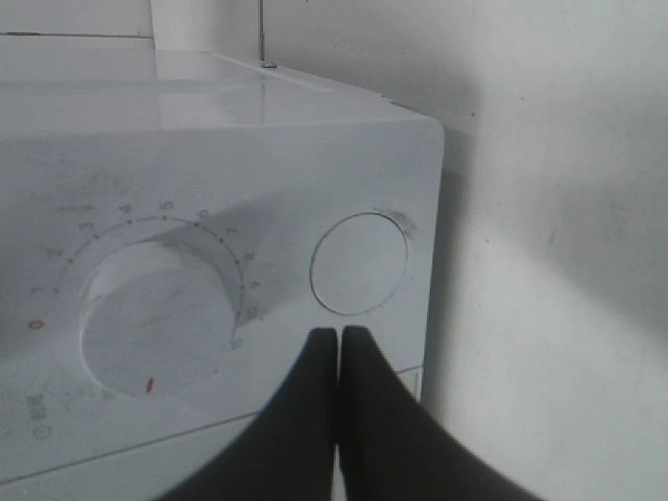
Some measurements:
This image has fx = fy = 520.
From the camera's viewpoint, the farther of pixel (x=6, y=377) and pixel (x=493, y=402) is pixel (x=493, y=402).
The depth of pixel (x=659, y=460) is 12.7 centimeters.
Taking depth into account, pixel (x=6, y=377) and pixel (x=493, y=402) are 15.0 centimeters apart.
